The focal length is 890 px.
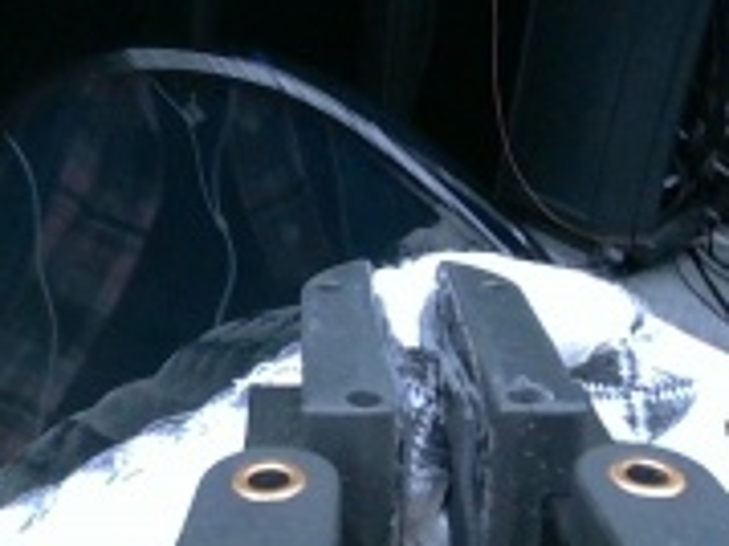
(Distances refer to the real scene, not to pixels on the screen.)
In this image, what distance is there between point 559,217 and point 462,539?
5.477 feet

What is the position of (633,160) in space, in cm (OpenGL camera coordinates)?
(48.3, 20.3, -161.6)

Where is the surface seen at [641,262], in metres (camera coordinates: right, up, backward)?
(0.545, 0.020, -1.769)

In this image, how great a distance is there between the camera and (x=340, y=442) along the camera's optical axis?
0.076 m

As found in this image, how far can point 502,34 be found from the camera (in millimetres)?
1601

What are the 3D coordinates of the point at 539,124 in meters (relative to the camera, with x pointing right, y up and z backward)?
(0.321, 0.275, -1.647)

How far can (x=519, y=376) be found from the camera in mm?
79

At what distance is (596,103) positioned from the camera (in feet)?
5.218

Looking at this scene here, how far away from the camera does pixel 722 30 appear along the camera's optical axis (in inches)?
67.47

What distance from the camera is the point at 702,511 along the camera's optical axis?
2.59 inches

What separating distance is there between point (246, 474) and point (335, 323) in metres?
0.025

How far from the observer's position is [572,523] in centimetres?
7.0

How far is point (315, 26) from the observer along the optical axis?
146.5 centimetres

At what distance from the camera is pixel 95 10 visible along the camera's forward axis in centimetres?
111.8
